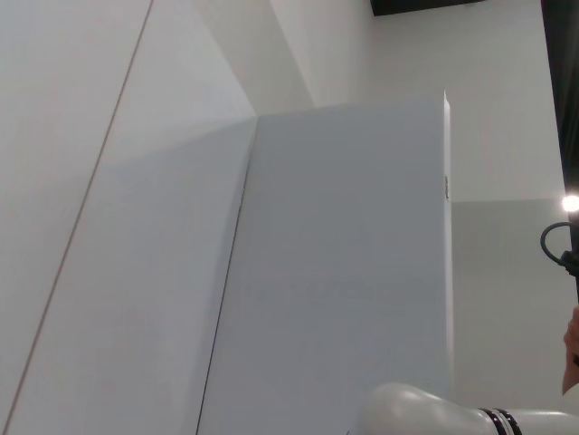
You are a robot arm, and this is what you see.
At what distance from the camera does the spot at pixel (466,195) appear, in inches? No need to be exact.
about 76 in

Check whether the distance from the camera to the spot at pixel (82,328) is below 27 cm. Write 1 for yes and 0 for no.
0

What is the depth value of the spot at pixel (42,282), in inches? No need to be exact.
about 24 in

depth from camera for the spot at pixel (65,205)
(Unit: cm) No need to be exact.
about 64 cm

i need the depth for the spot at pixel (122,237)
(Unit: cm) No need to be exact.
about 74 cm

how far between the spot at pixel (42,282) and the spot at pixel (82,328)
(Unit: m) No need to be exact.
about 0.08 m

